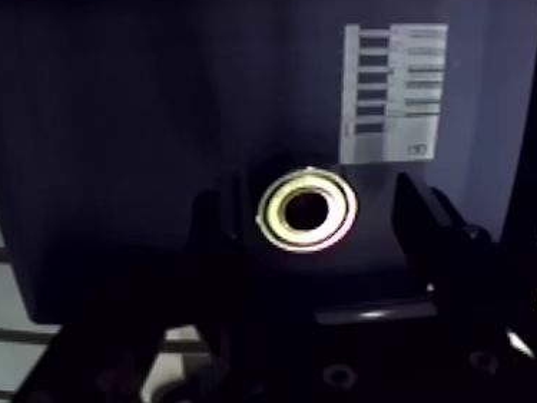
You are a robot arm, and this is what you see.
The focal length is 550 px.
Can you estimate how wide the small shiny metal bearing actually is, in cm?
Roughly 3.5 cm
